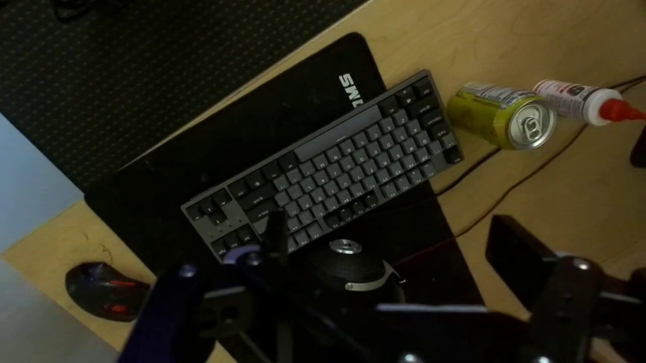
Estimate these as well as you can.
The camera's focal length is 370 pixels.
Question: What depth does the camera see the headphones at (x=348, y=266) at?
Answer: Estimated at 45.5 cm.

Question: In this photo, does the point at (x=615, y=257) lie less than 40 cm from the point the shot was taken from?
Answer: No.

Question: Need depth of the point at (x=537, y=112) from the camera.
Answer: I'd say 38.4 cm.

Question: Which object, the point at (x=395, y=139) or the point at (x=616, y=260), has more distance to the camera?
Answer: the point at (x=616, y=260)

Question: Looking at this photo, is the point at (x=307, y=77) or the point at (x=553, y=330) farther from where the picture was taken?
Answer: The more distant is the point at (x=307, y=77).

